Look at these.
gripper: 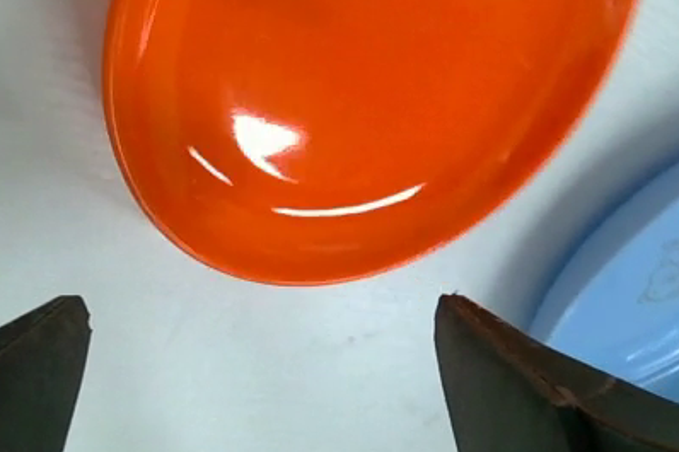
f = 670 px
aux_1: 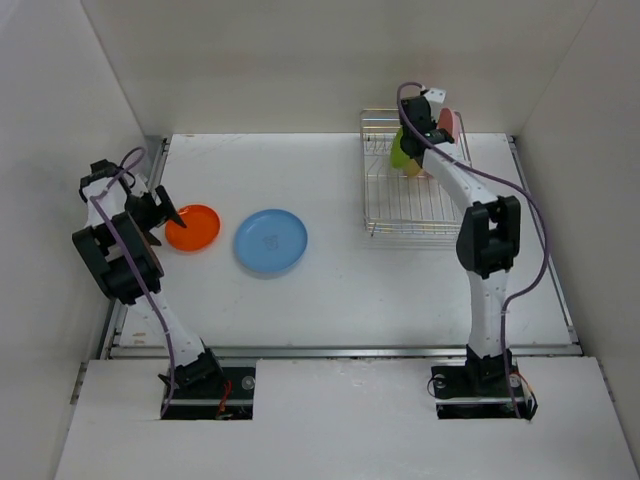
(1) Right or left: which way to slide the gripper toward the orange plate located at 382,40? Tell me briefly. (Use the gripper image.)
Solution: To reach the orange plate located at 382,40, the hand has to go right.
